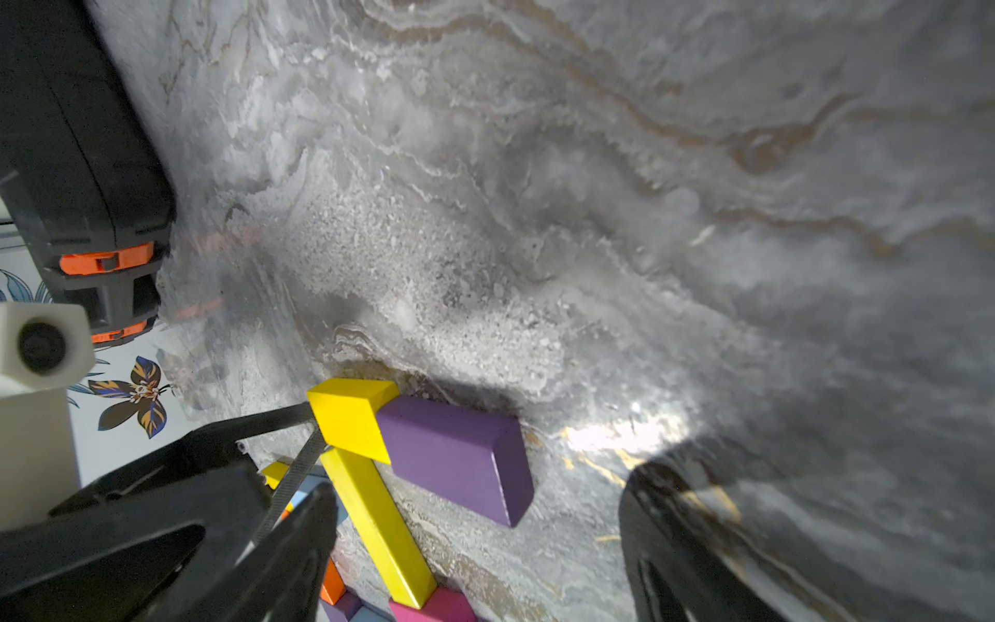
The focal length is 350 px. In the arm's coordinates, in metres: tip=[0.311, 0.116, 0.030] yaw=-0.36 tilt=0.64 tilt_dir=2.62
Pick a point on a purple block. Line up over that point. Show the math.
Purple block: at (454, 448)
Going straight down, the gripper lands at: (515, 465)
Gap right in the picture ≈ -0.020 m
Gap up in the picture ≈ -0.001 m
Picture right, in the arm's axes = (cos(yaw), sin(yaw)) = (cos(-0.36), sin(-0.36)) = (0.936, -0.352)
Picture up, in the arm's axes = (-sin(yaw), cos(yaw)) = (0.352, 0.936)
Move = gap right × picture right + gap up × picture up = -0.020 × (0.936, -0.352) + (-0.001) × (0.352, 0.936) = (-0.019, 0.006) m
Target = tip + move = (0.311, 0.116) + (-0.019, 0.006) = (0.292, 0.122) m
Length of the move = √((-0.019)² + 0.006²) = 0.01992 m
Lined up before the move (within 0.02 m)? 0.01992 < 0.02, so yes
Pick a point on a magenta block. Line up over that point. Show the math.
Magenta block: at (443, 599)
Going straight down, the gripper lands at: (515, 465)
Gap right in the picture ≈ -0.043 m
Gap up in the picture ≈ -0.118 m
Picture right, in the arm's axes = (cos(yaw), sin(yaw)) = (cos(-0.36), sin(-0.36)) = (0.936, -0.352)
Picture up, in the arm's axes = (-sin(yaw), cos(yaw)) = (0.352, 0.936)
Move = gap right × picture right + gap up × picture up = -0.043 × (0.936, -0.352) + (-0.118) × (0.352, 0.936) = (-0.082, -0.095) m
Target = tip + move = (0.311, 0.116) + (-0.082, -0.095) = (0.229, 0.021) m
Length of the move = √((-0.082)² + (-0.095)²) = 0.125 m
Lined up before the move (within 0.02 m)? 0.125 ≥ 0.02, so no
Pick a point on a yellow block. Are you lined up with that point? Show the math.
Yellow block: at (354, 476)
Going straight down, the gripper lands at: (515, 465)
Gap right in the picture ≈ -0.093 m
Gap up in the picture ≈ -0.061 m
Picture right, in the arm's axes = (cos(yaw), sin(yaw)) = (cos(-0.36), sin(-0.36)) = (0.936, -0.352)
Picture up, in the arm's axes = (-sin(yaw), cos(yaw)) = (0.352, 0.936)
Move = gap right × picture right + gap up × picture up = -0.093 × (0.936, -0.352) + (-0.061) × (0.352, 0.936) = (-0.109, -0.024) m
Target = tip + move = (0.311, 0.116) + (-0.109, -0.024) = (0.202, 0.092) m
Length of the move = √((-0.109)² + (-0.024)²) = 0.112 m
Lined up (within 0.02 m)? 0.112 ≥ 0.02, so no
